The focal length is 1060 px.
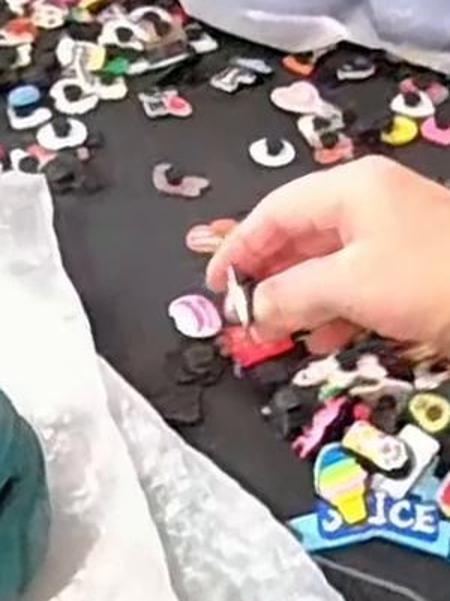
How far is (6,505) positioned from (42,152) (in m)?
0.279

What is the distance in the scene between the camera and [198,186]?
1.871ft

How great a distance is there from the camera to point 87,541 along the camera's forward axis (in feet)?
1.279

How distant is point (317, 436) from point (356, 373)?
0.101 ft

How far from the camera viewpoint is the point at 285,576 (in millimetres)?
372

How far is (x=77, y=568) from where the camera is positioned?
38.4 cm

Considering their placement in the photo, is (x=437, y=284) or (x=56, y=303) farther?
(x=56, y=303)

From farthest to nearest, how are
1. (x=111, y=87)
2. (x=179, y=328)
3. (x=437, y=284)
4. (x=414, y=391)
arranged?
(x=111, y=87) → (x=179, y=328) → (x=414, y=391) → (x=437, y=284)

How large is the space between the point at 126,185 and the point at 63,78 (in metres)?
0.103

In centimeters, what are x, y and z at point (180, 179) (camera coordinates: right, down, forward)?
(-2.4, -6.5, 57.2)

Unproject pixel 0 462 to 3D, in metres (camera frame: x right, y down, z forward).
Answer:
(-0.072, 0.052, 0.348)

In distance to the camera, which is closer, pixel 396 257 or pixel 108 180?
pixel 396 257

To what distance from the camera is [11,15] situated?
68.7 cm

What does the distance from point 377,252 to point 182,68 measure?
0.322 m

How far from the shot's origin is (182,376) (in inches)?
18.25

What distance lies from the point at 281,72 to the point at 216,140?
85 mm

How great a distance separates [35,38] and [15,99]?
0.190 feet

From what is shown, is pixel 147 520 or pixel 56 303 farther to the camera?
pixel 56 303

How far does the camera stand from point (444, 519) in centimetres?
41.1

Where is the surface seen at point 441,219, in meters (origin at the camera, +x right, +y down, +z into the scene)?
(0.074, -0.027, 0.356)

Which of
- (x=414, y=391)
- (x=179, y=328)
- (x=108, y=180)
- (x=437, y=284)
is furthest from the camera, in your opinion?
(x=108, y=180)

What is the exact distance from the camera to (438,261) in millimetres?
353

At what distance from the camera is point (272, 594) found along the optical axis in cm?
37.1
